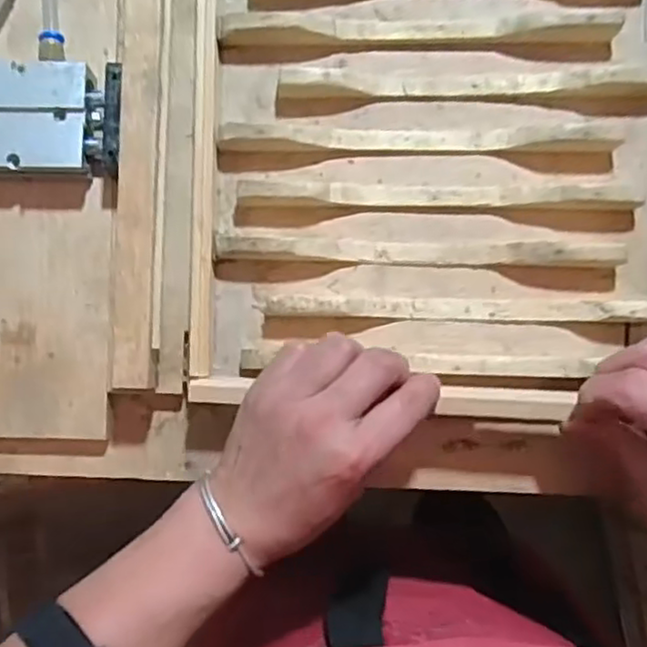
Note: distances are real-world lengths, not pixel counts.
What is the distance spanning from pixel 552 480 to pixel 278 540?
6.81 inches

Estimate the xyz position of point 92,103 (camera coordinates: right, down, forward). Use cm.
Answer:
(-13.6, -12.9, 39.3)

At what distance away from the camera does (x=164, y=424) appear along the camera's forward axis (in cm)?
41.5

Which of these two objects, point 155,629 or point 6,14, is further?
point 6,14

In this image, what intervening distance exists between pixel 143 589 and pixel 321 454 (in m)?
0.114

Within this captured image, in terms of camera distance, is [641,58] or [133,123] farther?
[641,58]

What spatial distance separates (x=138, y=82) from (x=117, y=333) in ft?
0.466

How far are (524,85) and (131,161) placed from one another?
0.750 ft

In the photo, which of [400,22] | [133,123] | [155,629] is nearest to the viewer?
[155,629]

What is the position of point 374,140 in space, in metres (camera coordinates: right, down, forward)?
(0.028, -0.107, 0.414)

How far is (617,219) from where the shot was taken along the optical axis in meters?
0.423

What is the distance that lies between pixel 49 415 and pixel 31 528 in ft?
3.128

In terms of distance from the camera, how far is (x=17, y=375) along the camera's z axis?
0.394 meters

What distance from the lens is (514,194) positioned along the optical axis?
40.9 cm

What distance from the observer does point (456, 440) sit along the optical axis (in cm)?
41.9

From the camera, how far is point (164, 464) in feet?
1.351

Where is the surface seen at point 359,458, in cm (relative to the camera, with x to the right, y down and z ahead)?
(1.6, 6.4, 32.7)

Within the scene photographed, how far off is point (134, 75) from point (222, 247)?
10.8 centimetres

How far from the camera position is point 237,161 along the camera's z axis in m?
0.412

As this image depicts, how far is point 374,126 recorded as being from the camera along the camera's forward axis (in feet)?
1.363

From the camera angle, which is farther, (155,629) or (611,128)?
(611,128)

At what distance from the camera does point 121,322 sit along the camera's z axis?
37.5cm

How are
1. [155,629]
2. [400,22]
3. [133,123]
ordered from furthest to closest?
[400,22] → [133,123] → [155,629]
